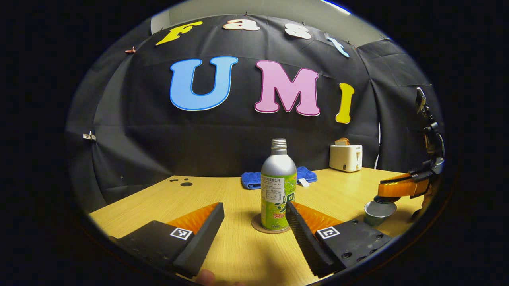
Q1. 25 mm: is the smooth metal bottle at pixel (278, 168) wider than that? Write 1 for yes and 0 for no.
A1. 1

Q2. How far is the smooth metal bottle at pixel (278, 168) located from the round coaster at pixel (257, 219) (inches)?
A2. ~6.1 in

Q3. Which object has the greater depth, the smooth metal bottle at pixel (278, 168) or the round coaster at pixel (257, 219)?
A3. the round coaster

